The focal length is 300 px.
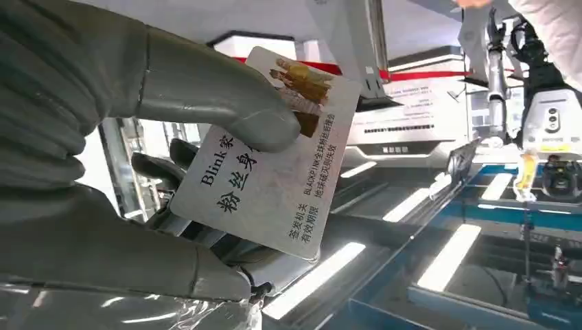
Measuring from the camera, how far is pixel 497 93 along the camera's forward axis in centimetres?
173.7

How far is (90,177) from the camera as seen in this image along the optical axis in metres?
2.60

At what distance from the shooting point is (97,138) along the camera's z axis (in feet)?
8.71

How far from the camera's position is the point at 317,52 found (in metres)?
4.54

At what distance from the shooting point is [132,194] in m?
2.83

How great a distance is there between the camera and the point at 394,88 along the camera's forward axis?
8039mm

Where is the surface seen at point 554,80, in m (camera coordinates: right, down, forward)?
(1.287, -0.427, 1.441)

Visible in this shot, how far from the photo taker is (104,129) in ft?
8.79

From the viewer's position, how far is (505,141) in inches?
69.06

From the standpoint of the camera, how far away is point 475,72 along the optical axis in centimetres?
298.5

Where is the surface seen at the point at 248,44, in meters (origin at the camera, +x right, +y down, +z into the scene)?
(-0.519, -1.469, 3.543)
